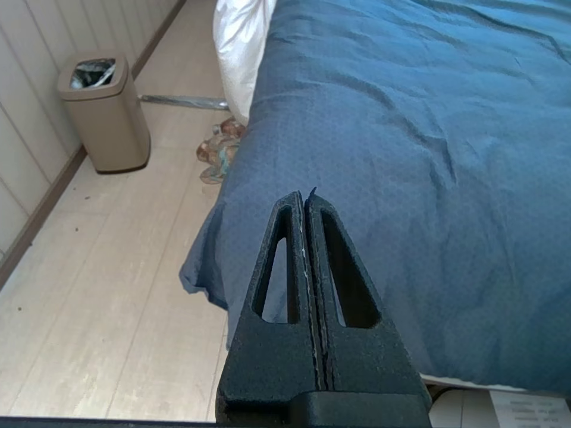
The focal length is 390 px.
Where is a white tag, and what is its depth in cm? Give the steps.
Position in the image: (523, 411)
Edge pixels: (494, 409), (568, 409)
Size in the image = 568 − 494 = 74 px
Physical size ≈ 10.5 cm
Distance from the camera = focal length × physical size / size in the image = 390 × 10.5 / 74 = 55.3 cm
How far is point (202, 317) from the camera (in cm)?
96.8
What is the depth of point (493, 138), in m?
0.395
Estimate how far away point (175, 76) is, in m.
1.649
